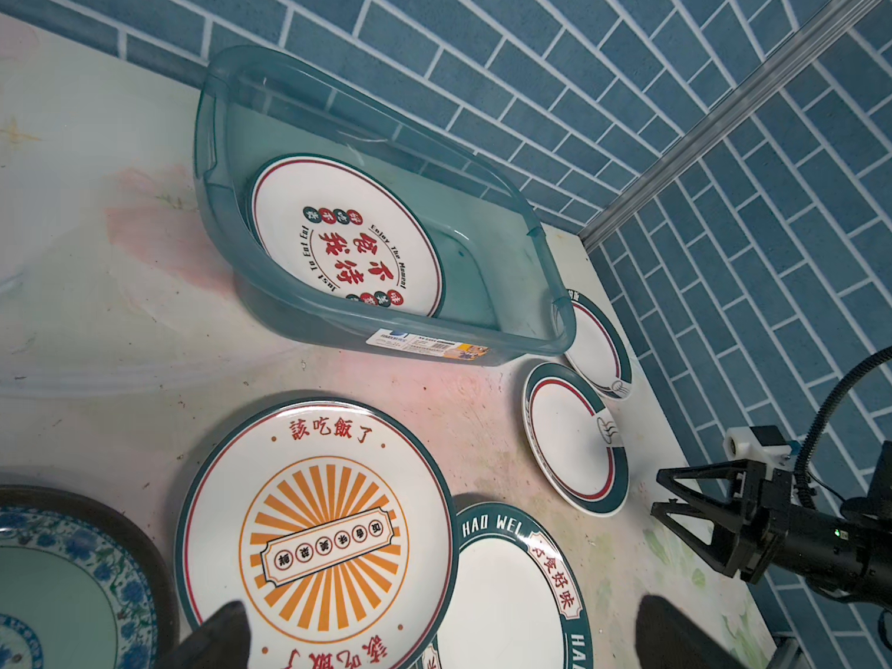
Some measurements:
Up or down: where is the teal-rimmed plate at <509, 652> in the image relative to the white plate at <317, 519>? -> Down
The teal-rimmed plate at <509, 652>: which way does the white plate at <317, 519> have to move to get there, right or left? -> Right
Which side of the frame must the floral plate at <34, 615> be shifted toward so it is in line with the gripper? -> Right
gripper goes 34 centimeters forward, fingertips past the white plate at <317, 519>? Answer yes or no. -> Yes
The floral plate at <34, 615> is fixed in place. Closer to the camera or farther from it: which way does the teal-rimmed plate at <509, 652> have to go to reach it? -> Closer
